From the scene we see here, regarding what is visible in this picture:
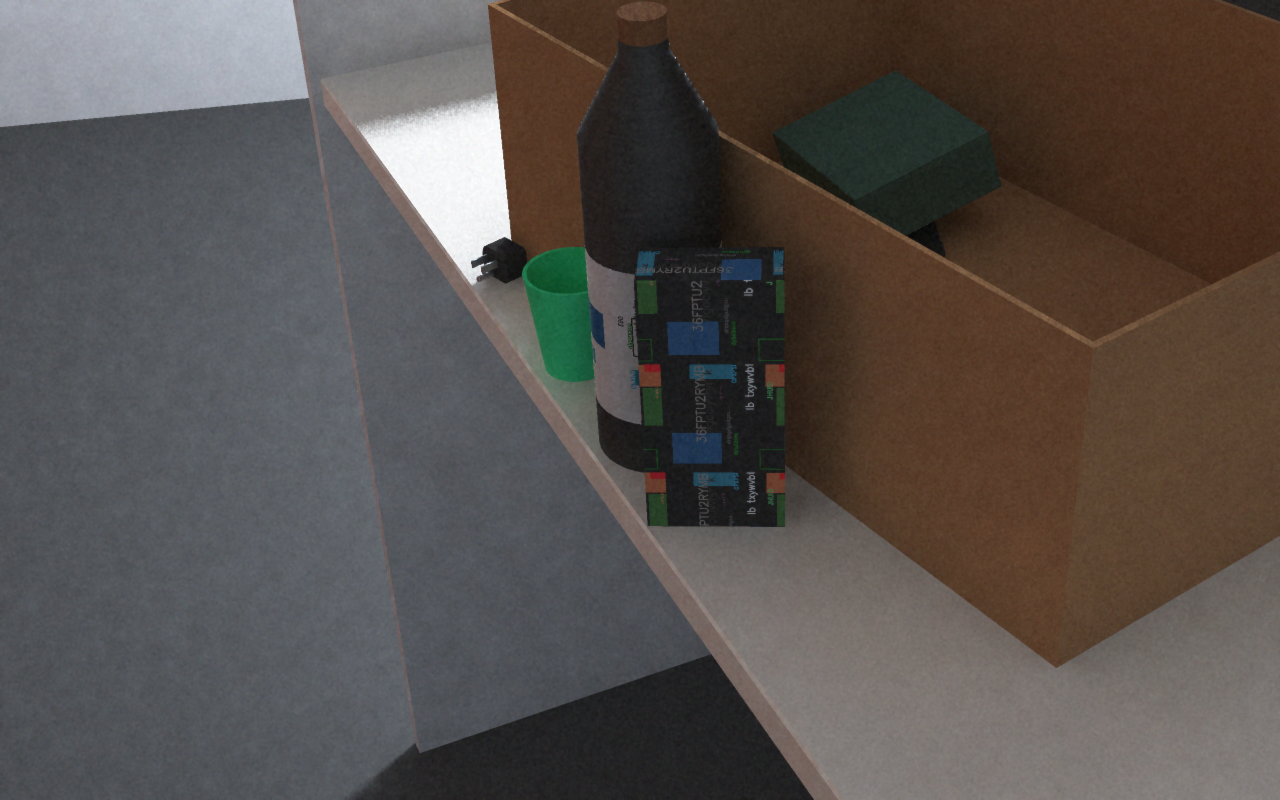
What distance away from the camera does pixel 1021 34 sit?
1.439m

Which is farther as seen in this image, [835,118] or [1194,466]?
[835,118]

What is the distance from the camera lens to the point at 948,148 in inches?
54.70

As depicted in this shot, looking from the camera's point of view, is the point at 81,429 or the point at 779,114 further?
the point at 81,429

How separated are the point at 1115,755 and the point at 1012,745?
0.181 ft

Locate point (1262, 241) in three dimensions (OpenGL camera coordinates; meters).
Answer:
(0.455, 0.116, -1.309)

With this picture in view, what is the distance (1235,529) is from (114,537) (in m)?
1.970

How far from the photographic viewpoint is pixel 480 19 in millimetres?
1800

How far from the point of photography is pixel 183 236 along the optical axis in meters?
3.444

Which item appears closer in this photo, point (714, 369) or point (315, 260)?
point (714, 369)

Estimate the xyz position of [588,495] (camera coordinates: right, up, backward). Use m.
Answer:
(-0.063, -0.116, -2.180)

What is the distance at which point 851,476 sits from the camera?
3.750 feet

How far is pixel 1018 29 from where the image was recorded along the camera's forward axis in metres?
1.440

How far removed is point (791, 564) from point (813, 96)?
569 mm

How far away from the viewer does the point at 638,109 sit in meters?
1.070

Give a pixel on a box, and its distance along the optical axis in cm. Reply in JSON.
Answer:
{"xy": [712, 384], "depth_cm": 109.2}

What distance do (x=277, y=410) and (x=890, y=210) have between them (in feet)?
5.722

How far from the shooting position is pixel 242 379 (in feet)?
9.911
